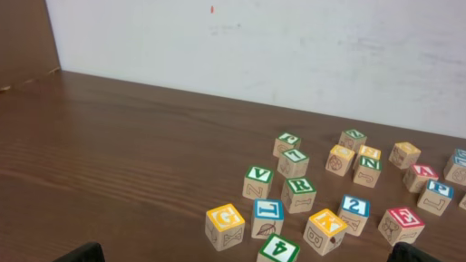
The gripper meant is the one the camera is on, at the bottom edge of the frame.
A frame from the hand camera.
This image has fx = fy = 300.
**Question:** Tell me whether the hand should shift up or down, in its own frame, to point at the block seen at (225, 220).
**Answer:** Move the gripper down.

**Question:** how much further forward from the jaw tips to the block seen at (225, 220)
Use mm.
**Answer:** Roughly 161 millimetres ahead of the tips.

